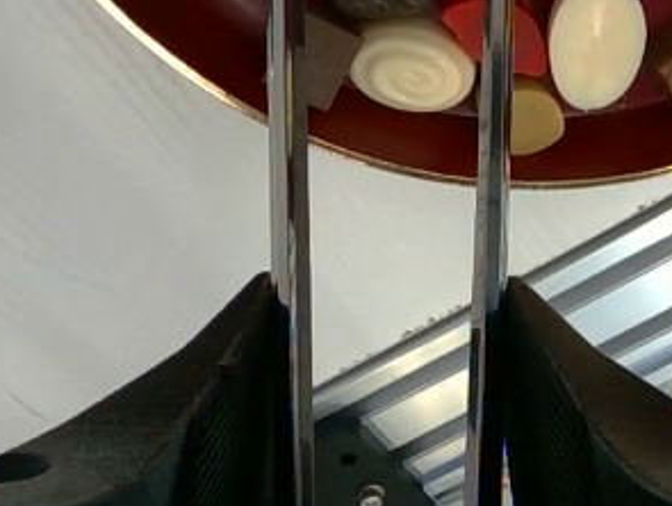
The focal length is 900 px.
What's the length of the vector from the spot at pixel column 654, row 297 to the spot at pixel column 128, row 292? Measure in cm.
18.3 centimetres
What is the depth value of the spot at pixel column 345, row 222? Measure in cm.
29.4 centimetres
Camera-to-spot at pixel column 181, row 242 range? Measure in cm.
29.7 centimetres
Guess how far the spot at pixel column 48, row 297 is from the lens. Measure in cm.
31.0 centimetres
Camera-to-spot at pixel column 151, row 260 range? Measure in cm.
30.1 centimetres
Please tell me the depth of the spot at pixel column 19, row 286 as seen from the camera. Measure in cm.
30.7 centimetres
